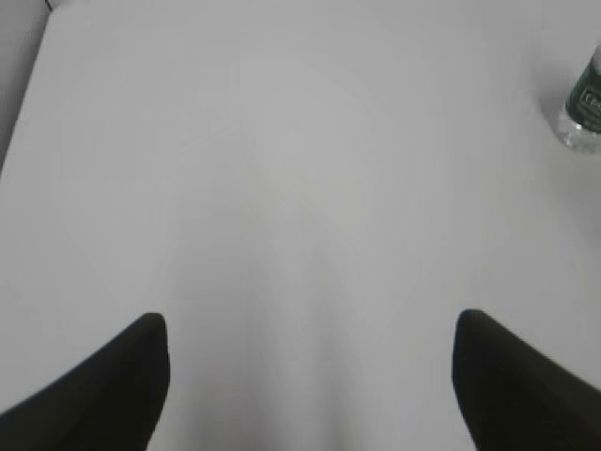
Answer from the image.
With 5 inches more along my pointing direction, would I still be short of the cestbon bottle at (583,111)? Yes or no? yes
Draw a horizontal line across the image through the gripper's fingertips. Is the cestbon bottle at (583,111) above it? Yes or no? yes
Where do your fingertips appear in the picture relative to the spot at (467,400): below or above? above
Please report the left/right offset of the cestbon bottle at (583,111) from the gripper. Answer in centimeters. right 22.4
